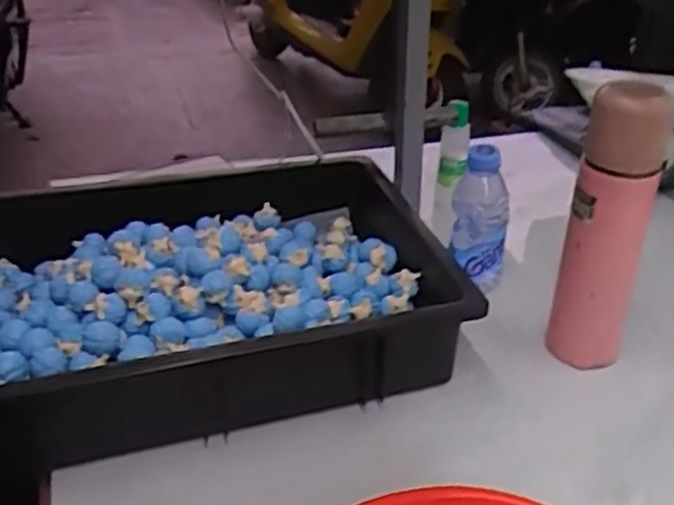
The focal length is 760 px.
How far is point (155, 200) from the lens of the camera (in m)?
0.758

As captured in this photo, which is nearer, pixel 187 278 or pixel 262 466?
pixel 262 466

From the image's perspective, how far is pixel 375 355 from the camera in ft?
1.935

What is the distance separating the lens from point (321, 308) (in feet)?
2.172

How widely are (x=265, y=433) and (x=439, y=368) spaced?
15.2cm

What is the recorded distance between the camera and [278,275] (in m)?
0.688

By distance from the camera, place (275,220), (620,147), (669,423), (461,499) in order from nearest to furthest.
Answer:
1. (461,499)
2. (620,147)
3. (669,423)
4. (275,220)

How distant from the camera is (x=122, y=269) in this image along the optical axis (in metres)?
0.654

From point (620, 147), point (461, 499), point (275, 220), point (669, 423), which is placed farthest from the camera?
point (275, 220)

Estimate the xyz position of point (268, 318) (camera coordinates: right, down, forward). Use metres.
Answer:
(-0.057, 0.056, 0.641)

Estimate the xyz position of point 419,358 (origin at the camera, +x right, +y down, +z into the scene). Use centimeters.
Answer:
(6.7, 8.6, 61.1)

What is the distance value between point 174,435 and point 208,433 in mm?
26

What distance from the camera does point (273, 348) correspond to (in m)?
0.552

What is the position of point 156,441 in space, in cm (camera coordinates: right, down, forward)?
(-13.5, 14.2, 58.3)

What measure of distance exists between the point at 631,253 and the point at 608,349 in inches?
3.98

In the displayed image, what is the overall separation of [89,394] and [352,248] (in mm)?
312

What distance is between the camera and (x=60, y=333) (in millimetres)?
630

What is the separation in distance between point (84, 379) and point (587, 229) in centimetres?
39.7

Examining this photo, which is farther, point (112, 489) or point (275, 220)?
point (275, 220)

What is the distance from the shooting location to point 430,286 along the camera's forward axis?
0.692m

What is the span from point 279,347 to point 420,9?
0.385m

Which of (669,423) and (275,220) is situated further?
(275,220)

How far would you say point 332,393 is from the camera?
0.608 metres
